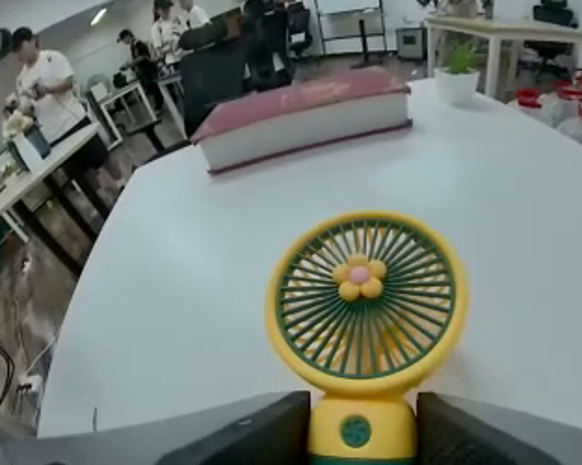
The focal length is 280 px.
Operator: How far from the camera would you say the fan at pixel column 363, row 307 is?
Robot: I'd say 3.9 in.
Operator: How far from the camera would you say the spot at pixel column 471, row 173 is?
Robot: I'd say 9.2 in.
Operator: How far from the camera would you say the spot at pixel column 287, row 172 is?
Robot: I'd say 12.9 in.
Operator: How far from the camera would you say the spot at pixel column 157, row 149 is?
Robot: I'd say 69.0 in.
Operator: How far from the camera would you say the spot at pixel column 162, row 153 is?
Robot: I'd say 66.0 in.
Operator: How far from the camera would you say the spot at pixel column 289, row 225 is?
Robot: I'd say 10.1 in.
